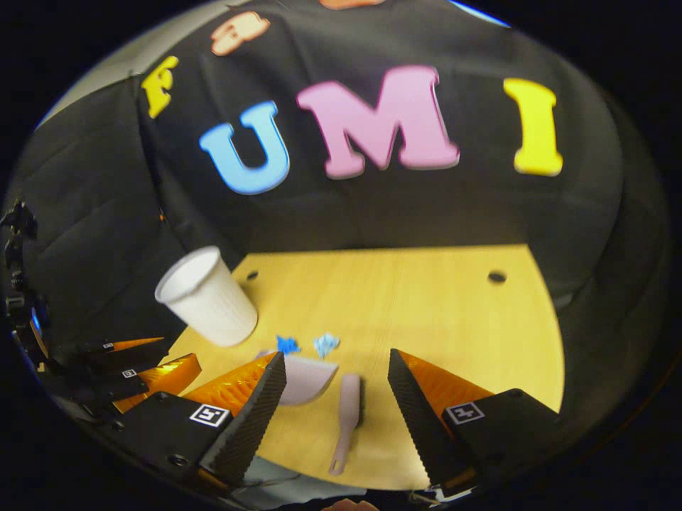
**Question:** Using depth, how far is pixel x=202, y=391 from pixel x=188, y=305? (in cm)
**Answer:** approx 32.2 cm

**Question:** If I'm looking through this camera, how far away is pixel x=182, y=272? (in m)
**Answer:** Depth: 0.422 m.

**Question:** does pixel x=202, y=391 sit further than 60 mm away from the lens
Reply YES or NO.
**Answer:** YES.

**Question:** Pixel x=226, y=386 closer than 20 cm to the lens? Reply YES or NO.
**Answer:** YES.

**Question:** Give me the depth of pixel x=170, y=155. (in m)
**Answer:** 0.477 m or so.

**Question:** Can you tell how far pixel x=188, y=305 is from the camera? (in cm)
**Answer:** 32.3 cm from the camera.

